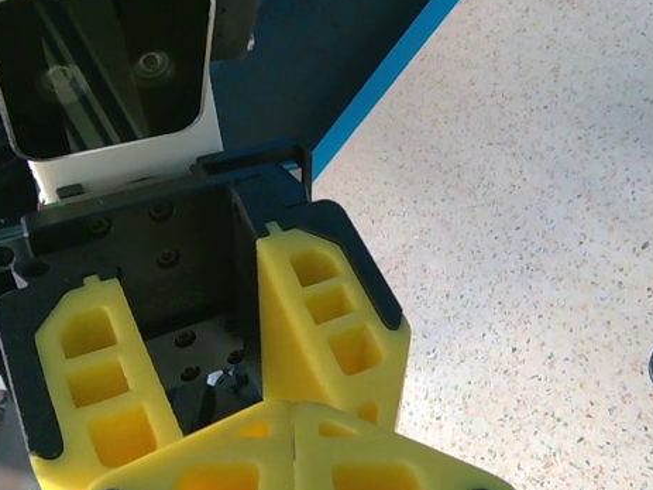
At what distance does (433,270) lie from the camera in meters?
0.48

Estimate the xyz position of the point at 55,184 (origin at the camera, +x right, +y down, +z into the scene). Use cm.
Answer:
(-6.9, -1.6, 13.6)

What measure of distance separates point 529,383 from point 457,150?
0.24 meters

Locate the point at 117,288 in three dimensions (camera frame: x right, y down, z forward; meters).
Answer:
(-0.046, 0.010, 0.118)

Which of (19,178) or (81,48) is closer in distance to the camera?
(81,48)

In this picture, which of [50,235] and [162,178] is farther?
[162,178]

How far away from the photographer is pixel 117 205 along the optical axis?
5.19 inches

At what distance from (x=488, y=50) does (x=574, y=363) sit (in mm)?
341

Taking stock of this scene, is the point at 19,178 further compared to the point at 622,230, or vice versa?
the point at 622,230

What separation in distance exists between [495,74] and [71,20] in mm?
502

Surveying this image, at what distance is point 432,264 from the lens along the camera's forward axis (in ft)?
1.59

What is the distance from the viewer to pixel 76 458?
96mm

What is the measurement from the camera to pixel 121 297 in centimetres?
11.7

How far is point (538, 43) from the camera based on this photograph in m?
0.51

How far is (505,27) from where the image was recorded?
557 mm

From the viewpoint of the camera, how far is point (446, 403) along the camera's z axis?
0.41 meters

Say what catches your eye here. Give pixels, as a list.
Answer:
- glint [213,372]

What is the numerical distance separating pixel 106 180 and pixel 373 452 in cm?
10.4
